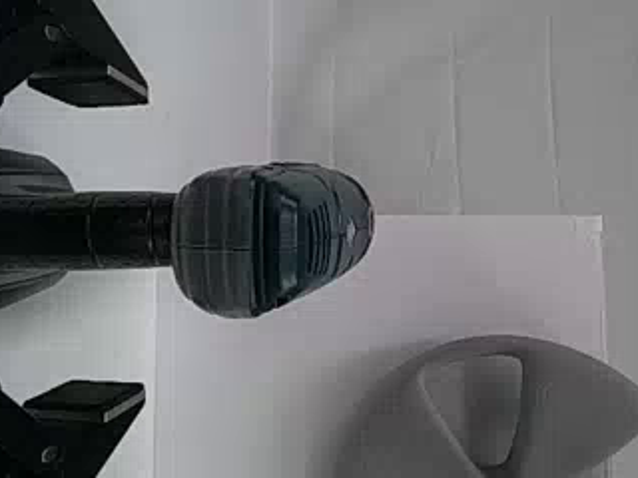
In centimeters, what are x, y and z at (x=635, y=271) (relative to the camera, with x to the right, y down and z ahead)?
(73.2, 7.6, 94.8)

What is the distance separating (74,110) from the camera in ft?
0.899

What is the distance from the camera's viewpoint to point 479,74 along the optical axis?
0.991 meters

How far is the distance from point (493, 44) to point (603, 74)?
274 millimetres

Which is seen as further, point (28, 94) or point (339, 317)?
point (339, 317)

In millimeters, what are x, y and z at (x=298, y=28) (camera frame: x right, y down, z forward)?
(-48, -491, 1009)

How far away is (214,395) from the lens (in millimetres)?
382

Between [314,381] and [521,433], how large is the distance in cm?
17.1

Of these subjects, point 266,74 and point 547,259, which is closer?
point 547,259

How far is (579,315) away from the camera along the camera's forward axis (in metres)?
0.369

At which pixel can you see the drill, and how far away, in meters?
(272, 239), 0.112 meters

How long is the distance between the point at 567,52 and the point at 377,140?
1.663 feet

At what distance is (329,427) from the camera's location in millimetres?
373

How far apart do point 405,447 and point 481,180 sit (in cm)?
78.1

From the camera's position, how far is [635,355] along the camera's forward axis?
36.72 inches

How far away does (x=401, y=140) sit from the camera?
0.984 metres

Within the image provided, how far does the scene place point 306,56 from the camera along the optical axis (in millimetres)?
1003

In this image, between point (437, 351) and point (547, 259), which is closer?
point (437, 351)
